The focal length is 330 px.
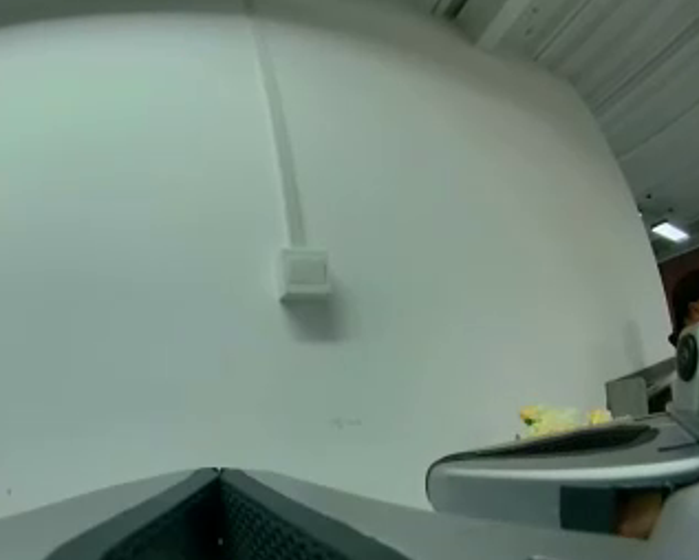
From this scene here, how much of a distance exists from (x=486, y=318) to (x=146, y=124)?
880 millimetres

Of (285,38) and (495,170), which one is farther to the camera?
(495,170)

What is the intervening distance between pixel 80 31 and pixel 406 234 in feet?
3.33

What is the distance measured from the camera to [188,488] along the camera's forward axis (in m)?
0.08

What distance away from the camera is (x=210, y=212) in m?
0.58

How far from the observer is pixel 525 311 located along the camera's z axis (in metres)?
0.90

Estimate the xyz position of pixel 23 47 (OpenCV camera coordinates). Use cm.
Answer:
(-78.5, -67.7, 50.7)

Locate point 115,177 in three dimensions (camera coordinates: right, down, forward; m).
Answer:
(-0.430, -0.213, 0.520)

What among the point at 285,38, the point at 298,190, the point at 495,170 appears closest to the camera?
the point at 298,190

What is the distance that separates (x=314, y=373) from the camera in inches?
22.75

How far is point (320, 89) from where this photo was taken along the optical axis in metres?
0.84

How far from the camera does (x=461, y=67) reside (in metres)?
1.24

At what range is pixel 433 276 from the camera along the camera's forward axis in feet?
2.55

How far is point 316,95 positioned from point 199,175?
0.41m

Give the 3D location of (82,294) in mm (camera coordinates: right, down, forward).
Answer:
(-434, 17, 430)

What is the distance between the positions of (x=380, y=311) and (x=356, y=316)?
0.185 ft

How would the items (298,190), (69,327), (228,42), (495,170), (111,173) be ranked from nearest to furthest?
(69,327), (111,173), (298,190), (228,42), (495,170)

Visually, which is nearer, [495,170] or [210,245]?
[210,245]

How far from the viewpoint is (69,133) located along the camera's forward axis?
50.2 centimetres

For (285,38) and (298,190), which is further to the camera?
(285,38)

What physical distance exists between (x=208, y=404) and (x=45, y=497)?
0.32 metres

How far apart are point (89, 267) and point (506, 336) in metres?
0.92

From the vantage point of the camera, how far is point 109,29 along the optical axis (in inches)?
25.03
